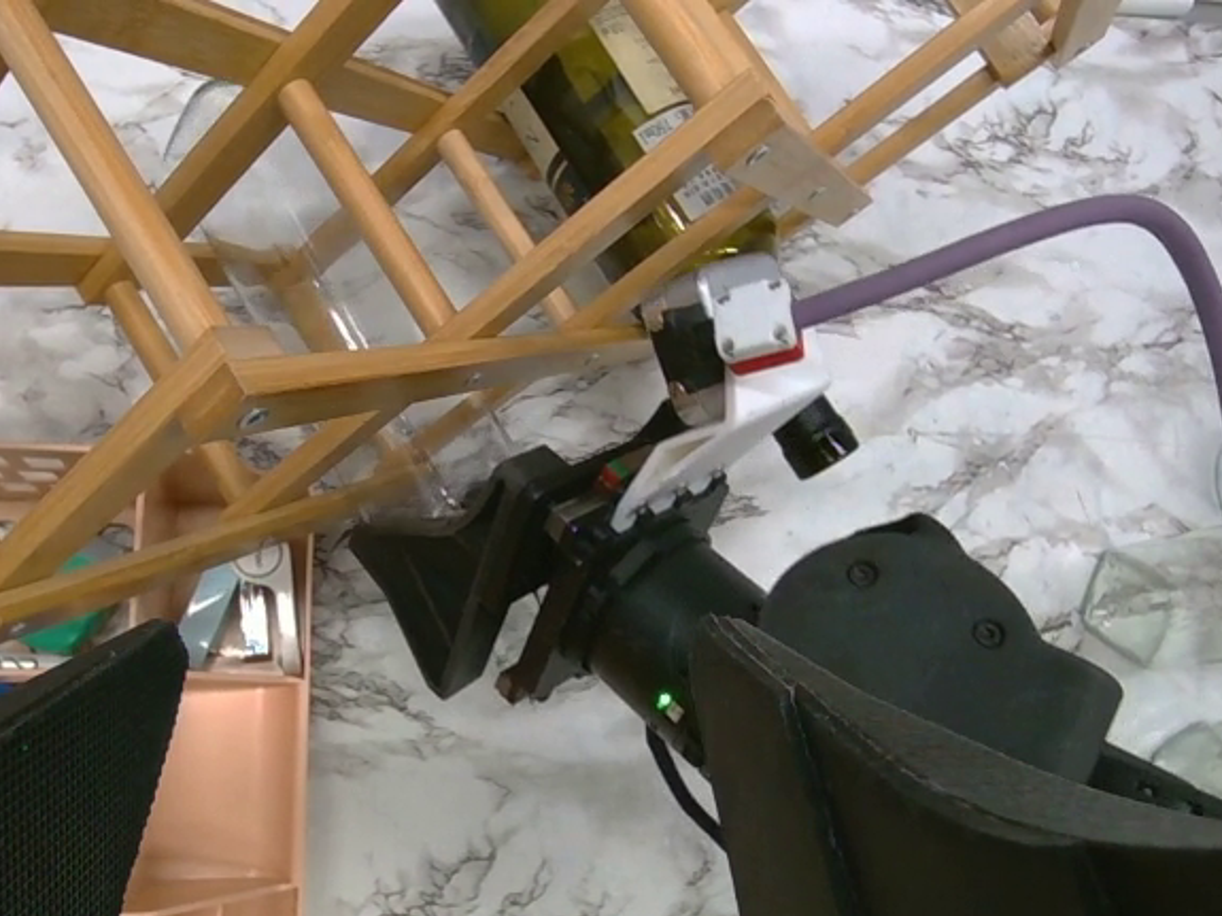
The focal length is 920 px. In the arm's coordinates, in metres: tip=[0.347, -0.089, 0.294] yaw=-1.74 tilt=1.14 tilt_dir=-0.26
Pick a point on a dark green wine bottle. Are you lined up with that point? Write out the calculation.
Dark green wine bottle: pixel (600, 105)
Where the gripper would land if lowered straight down: (339, 719)
Gap right in the image ~ 0.092 m
Gap up in the image ~ 0.246 m
Image right, in the arm's axes = (cos(yaw), sin(yaw)) = (cos(-1.74), sin(-1.74)) = (-0.168, -0.986)
Image up, in the arm's axes = (-sin(yaw), cos(yaw)) = (0.986, -0.168)
Move = gap right * image right + gap up * image up = 0.092 * (-0.168, -0.986) + 0.246 * (0.986, -0.168) = (0.227, -0.132) m
New position = tip + move = (0.347, -0.089) + (0.227, -0.132) = (0.574, -0.221) m
Length of the move = sqrt(0.227**2 + (-0.132)**2) = 0.263 m
Lined up (within 0.02 m)? 0.263 >= 0.02, so no
